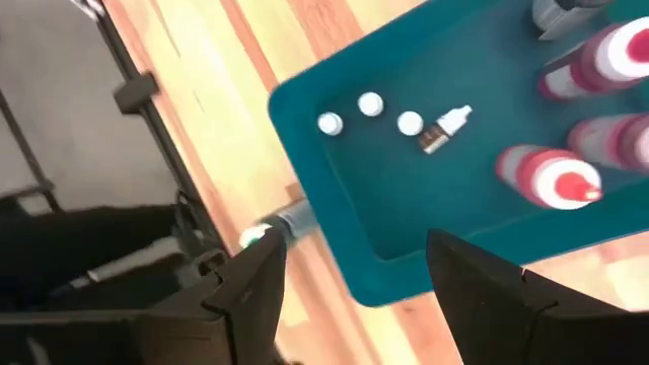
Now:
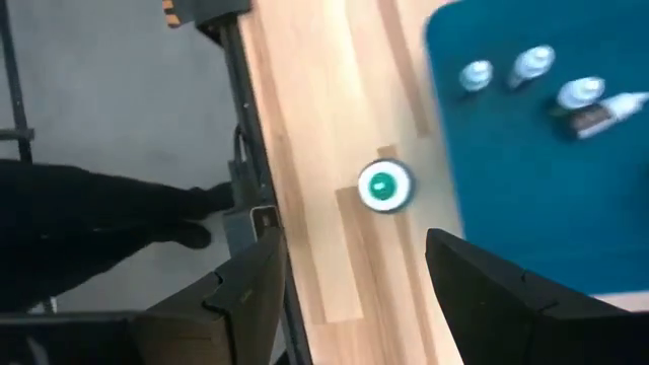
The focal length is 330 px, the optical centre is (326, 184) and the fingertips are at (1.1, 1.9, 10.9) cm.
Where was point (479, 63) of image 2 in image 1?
[326, 115]
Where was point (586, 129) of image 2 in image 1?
[428, 146]
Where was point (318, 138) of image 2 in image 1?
[240, 186]
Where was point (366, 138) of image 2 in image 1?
[275, 180]
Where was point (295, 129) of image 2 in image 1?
[220, 181]
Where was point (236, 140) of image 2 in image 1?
[178, 202]
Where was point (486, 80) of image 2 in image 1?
[339, 126]
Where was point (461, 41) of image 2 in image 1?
[305, 103]
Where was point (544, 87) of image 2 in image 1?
[389, 120]
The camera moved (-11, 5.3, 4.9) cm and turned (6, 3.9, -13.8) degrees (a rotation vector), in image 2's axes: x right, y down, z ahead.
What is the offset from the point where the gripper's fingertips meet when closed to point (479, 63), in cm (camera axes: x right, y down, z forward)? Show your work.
In image 1: (326, 115)
Lens distortion: small
With the camera's turn undone = (326, 115) rotated by (-6, -3.9, 13.8) degrees = (316, 149)
Disparity in x = 316 - 479 = -163 px
Pixels from centre = 316 - 326 = -10 px
Depth = (focal length * move right - pixels from centre * move ahead) / disparity = (330 * (-11) - (-10) * 4.9) / (-163) = (-3630 - (-49)) / (-163) = -3581 / (-163) = 22.0 cm
Right of the camera: about 10.3 cm
Down from the camera: about -8.2 cm
Offset = (right, down, depth) - fingertips = (10.3, -8.2, 22.0) - (1.1, 1.9, 10.9) = (9.2, -10.1, 11.1) cm
Between the fingers? no
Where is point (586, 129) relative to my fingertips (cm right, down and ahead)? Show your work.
In image 1: (428, 146)
Lens distortion: small
With the camera's turn undone = (428, 146) rotated by (-6, -3.9, 13.8) degrees = (406, 203)
Disparity in x = 406 - 586 = -180 px
Pixels from centre = 406 - 326 = 80 px
Depth = (focal length * move right - pixels from centre * move ahead) / disparity = (330 * (-11) - 80 * 4.9) / (-180) = (-3630 - 392) / (-180) = -4022 / (-180) = 22.3 cm
Right of the camera: about 17.9 cm
Down from the camera: about -3.8 cm
Offset = (right, down, depth) - fingertips = (17.9, -3.8, 22.3) - (1.1, 1.9, 10.9) = (16.8, -5.7, 11.4) cm
Between the fingers? no
